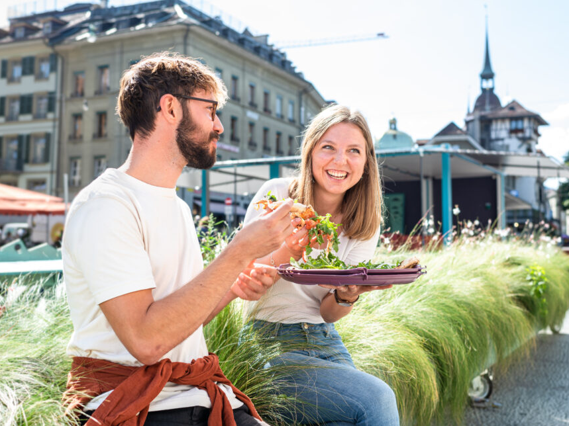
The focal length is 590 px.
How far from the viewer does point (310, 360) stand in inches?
91.0

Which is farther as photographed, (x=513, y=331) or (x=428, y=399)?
(x=513, y=331)

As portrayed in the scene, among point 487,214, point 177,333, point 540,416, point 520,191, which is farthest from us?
point 520,191

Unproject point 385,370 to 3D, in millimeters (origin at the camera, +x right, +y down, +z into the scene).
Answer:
(471, 731, 2734)

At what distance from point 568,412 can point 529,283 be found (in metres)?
1.57

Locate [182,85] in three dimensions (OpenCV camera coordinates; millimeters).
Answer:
(-297, -374, 1717)

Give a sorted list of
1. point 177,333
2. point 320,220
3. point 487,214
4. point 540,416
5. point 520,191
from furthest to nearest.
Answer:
1. point 520,191
2. point 487,214
3. point 540,416
4. point 320,220
5. point 177,333

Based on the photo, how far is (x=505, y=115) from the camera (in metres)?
65.8

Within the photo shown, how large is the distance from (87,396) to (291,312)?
1139mm

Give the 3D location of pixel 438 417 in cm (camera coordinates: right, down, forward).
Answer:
(89, 118, 339)

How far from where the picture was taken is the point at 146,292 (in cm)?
147

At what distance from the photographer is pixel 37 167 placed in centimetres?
3761

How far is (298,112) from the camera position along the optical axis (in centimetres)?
4488

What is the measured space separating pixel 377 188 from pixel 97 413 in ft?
5.97

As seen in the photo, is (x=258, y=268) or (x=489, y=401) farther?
(x=489, y=401)

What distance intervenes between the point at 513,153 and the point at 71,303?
49.2 ft

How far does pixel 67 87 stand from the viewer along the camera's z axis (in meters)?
37.4

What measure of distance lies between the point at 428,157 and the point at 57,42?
3125cm

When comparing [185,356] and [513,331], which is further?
[513,331]

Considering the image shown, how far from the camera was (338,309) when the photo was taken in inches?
96.2

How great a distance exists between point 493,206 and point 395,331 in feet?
45.0

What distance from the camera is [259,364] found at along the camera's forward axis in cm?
227

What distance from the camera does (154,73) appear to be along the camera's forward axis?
1704 mm
